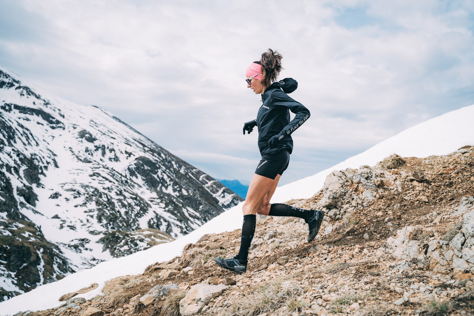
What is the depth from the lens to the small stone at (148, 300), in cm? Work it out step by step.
Edge pixels: (141, 302), (152, 295)
True size across the line of sight ≈ 21.7 cm
Size in the image = √((152 - 141)² + (302 - 295)²) = 13 px
Focal length ≈ 270 px
Distance from the camera = focal length × true size / size in the image = 270 × 21.7 / 13 = 450.7 cm
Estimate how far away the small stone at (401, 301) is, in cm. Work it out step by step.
Edge pixels: (394, 304), (408, 297)
True size across the line of sight ≈ 15.3 cm
Size in the image = √((408 - 394)² + (304 - 297)²) = 16 px
Distance from the camera = focal length × true size / size in the image = 270 × 15.3 / 16 = 258.2 cm
